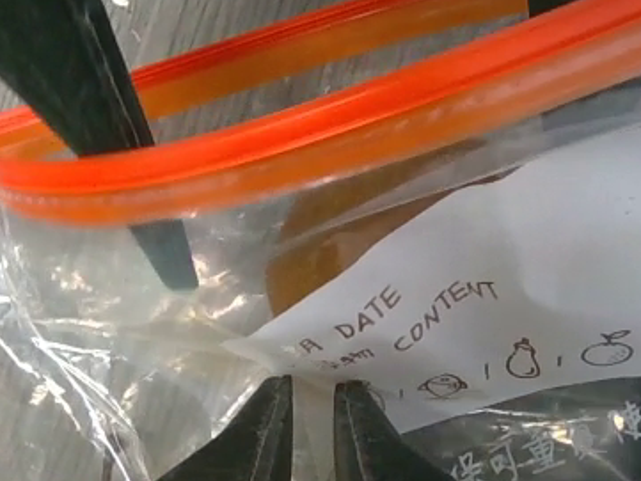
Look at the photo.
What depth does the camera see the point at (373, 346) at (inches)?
The camera is 4.9 inches from the point at (373, 346).

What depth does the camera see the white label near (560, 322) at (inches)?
The camera is 4.6 inches from the white label near (560, 322).

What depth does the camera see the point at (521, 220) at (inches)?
The camera is 4.3 inches from the point at (521, 220).

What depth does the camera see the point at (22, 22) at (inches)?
The camera is 3.1 inches from the point at (22, 22).

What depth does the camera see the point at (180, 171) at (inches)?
The camera is 3.6 inches from the point at (180, 171).

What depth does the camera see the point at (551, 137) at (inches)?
The camera is 4.2 inches from the point at (551, 137).

